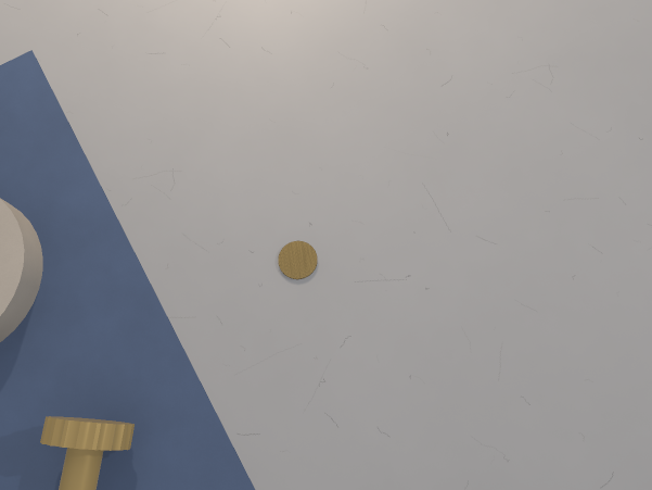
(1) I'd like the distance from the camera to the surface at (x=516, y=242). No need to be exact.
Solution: Its depth is about 39 centimetres.
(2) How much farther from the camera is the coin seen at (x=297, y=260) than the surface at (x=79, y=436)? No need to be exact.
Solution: Estimated 7 centimetres.
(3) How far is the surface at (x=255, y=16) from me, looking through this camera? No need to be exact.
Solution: Around 44 centimetres.
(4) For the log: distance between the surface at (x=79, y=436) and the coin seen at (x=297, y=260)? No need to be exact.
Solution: 16 centimetres or so.
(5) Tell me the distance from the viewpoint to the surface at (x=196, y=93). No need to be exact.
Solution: That's 43 centimetres.
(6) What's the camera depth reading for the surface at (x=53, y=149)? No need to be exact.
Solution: That's 42 centimetres.
